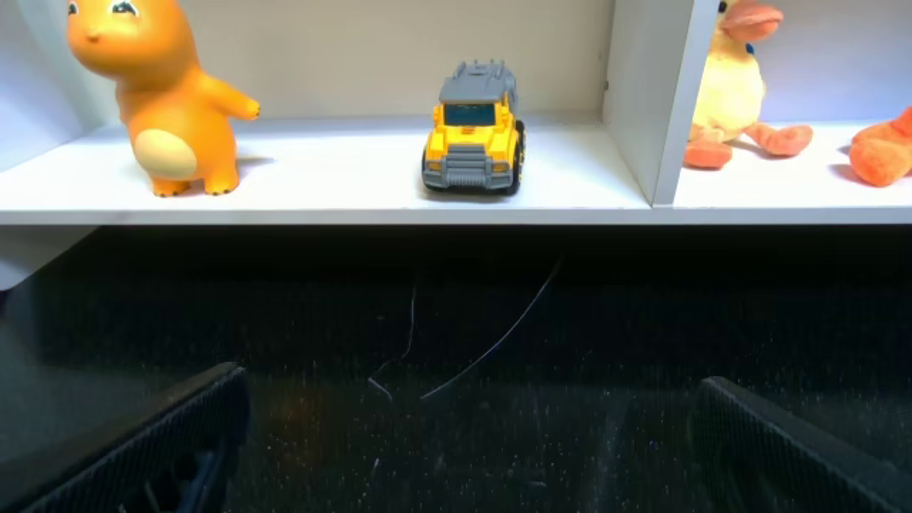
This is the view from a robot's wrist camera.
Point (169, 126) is 2.2 inches above the shelf.
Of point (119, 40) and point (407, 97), point (119, 40) is higher.
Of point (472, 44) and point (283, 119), point (283, 119) is lower.
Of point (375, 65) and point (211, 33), point (375, 65) is lower.
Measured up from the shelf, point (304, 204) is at 0.0 inches.
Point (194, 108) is 2.5 inches above the shelf.
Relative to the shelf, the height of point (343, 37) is 3.0 inches.
